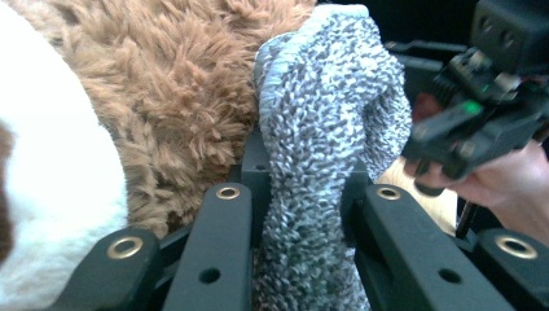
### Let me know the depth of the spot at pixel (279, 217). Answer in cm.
About 7.9 cm

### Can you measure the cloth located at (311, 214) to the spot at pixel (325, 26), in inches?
About 2.1 in

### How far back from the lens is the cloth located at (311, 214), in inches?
About 3.0 in

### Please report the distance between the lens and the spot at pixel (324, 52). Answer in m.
About 0.081 m

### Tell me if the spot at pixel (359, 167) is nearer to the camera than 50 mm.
Nope

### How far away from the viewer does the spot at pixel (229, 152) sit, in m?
About 0.115 m

